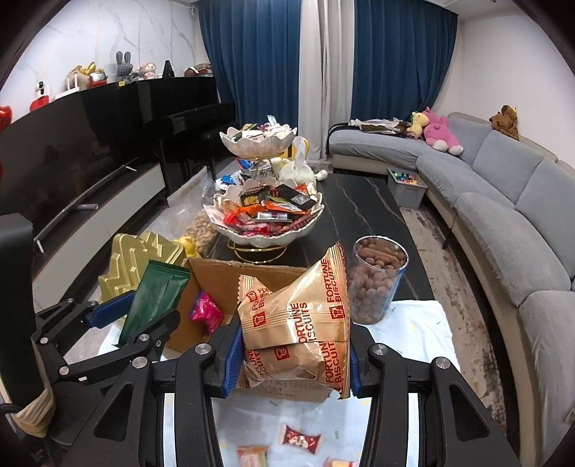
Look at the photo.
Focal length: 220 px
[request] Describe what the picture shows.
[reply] Black robot grippers with blue parts hold a shiny gold packet and a green packet near a cardboard box, with a tiered bowl of sweets on the table behind.
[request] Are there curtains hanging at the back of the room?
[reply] Yes, there are.
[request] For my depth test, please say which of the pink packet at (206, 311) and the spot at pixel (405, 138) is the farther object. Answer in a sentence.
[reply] Between the pink packet at (206, 311) and the spot at pixel (405, 138), the object deeper in the scene is the spot at pixel (405, 138).
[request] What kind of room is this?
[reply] It is a living room with a long grey sofa and a dark coffee table.
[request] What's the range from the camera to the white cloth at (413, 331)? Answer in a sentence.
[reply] The distance between the camera and the white cloth at (413, 331) comes out to 36.2 centimeters.
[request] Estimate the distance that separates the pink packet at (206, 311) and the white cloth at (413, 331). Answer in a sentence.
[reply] Taking depth into account, the pink packet at (206, 311) and the white cloth at (413, 331) are 38.5 centimeters apart.
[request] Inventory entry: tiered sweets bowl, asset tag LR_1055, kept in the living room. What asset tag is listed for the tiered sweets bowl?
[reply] LR_1055
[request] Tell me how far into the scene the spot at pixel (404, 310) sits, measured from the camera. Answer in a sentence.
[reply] The camera sees the spot at pixel (404, 310) at a depth of 40.0 centimeters.
